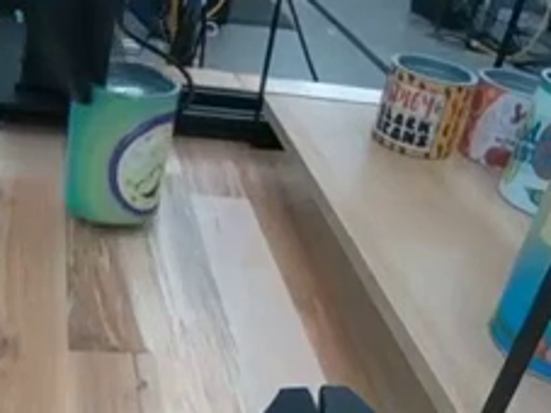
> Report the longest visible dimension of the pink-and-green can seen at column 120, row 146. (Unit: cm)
About 10.6 centimetres.
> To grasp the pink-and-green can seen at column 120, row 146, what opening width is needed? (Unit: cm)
About 6.5 centimetres.
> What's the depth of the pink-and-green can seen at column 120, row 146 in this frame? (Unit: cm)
About 47.9 centimetres.
